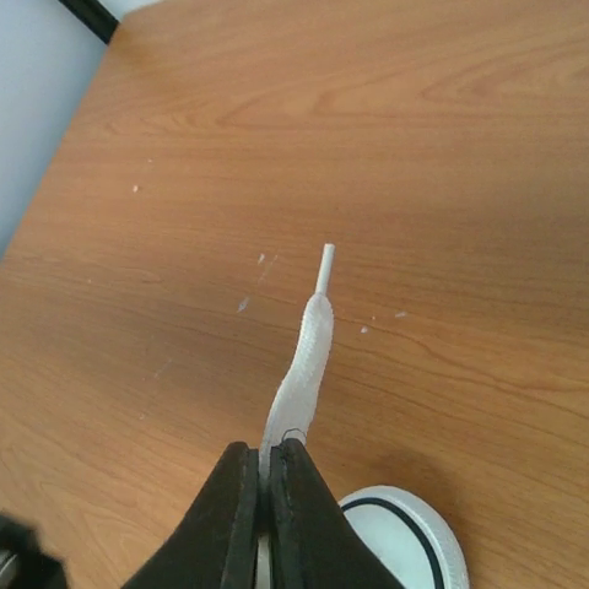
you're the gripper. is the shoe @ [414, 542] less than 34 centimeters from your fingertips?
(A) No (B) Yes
(B) Yes
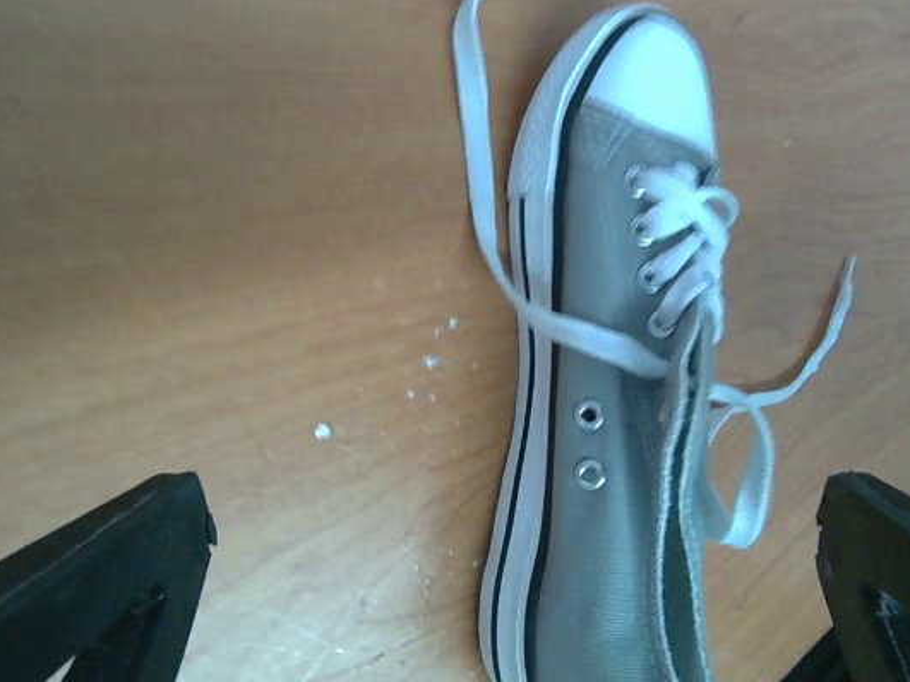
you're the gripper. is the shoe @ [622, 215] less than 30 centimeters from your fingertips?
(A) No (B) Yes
(B) Yes
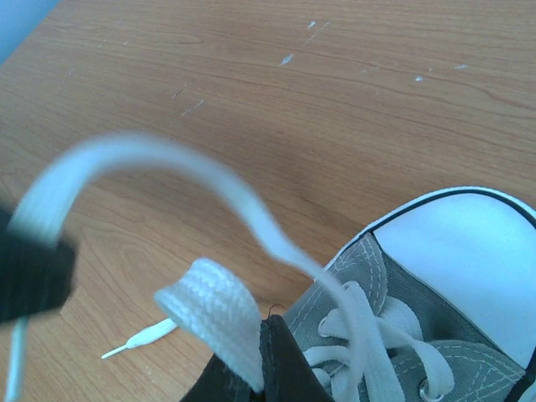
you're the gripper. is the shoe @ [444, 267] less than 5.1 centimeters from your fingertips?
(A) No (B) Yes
(A) No
